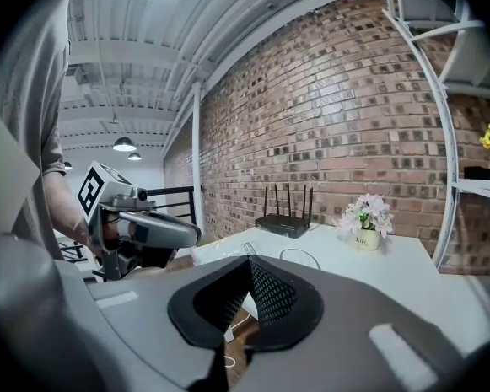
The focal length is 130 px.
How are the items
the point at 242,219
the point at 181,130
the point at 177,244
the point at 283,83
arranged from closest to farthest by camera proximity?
the point at 177,244
the point at 283,83
the point at 242,219
the point at 181,130

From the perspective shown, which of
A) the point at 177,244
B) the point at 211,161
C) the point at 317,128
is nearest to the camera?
the point at 177,244

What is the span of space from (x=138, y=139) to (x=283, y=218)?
490.1 cm

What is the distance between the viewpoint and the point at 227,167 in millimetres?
1329

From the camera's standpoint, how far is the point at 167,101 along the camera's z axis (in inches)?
88.80

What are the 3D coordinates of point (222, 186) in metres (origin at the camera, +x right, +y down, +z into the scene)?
(-0.264, -0.117, 1.454)

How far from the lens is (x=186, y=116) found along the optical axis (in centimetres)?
237.6

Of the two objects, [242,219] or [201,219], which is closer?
[242,219]

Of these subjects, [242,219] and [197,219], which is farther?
[197,219]

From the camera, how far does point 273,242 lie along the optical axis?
1.694 ft

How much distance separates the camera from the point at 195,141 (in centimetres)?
159.6

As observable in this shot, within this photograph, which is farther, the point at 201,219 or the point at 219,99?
the point at 201,219

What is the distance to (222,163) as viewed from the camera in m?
1.401

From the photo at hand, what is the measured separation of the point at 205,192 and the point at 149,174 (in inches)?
127.27

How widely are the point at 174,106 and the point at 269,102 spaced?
2952 millimetres

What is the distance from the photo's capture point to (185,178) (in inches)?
105.67

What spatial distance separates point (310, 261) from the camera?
362 mm

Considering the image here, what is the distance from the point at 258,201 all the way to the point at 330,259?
0.728 meters

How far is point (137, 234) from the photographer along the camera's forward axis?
0.387 ft

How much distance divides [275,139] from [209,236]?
1.507 meters

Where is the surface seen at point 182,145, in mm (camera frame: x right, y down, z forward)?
(-1484, -1188, 2719)

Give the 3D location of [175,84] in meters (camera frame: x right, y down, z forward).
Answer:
(-1.209, -1.890, 1.564)

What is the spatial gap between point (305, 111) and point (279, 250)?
77.3 centimetres
